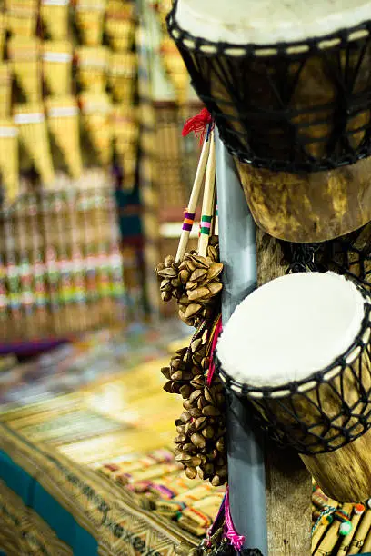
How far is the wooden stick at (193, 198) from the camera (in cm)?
147.3
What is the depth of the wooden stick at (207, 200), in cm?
145.8
